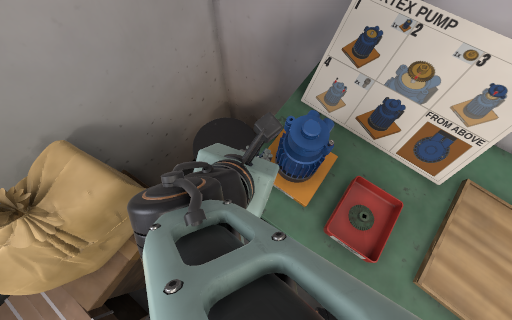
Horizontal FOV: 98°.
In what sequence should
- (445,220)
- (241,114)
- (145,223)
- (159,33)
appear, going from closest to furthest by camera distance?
1. (145,223)
2. (445,220)
3. (159,33)
4. (241,114)

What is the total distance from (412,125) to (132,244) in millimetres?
951

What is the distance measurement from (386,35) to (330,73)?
14.0 cm

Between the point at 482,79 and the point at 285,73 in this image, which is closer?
the point at 482,79

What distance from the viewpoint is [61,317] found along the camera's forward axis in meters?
0.774

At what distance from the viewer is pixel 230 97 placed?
1.353 metres

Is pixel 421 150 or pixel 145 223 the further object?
pixel 421 150

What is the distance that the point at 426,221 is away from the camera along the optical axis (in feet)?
1.768

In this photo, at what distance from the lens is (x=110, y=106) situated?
74.5cm

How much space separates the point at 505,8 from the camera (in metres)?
0.422

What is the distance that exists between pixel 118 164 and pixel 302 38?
2.789ft

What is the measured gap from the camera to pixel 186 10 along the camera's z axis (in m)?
0.781

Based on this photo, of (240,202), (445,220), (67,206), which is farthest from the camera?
(67,206)

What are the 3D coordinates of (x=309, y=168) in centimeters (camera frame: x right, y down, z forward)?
(11.1, 1.8, 46.6)

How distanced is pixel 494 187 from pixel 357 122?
1.236ft

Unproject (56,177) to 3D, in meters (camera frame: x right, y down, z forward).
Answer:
(-0.517, 0.045, 0.584)

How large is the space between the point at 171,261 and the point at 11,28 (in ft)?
2.208

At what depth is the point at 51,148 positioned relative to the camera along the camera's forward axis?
0.591 metres

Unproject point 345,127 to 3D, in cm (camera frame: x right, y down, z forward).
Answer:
(25.1, -9.1, 63.1)

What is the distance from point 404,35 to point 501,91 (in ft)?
0.700

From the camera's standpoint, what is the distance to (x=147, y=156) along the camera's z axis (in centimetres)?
105.2

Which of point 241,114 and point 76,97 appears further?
point 241,114

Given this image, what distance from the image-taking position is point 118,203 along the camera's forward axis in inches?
25.64
